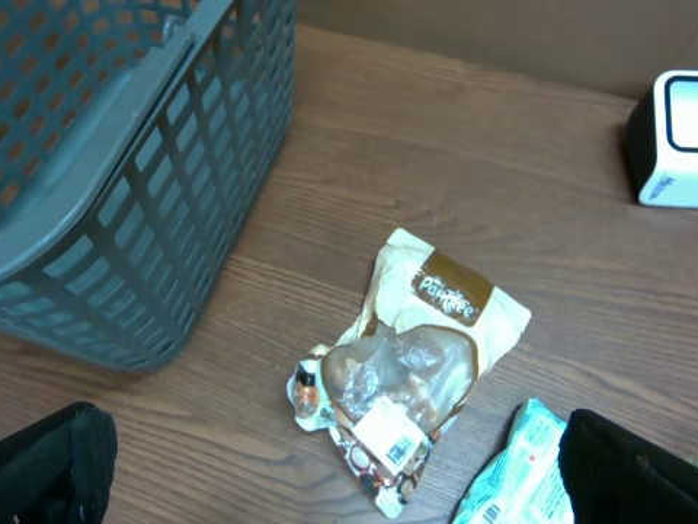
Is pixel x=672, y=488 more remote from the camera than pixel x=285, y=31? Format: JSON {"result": false}
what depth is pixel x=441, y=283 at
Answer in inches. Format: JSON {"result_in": 17.6}
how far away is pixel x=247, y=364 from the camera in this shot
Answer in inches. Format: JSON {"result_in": 17.1}
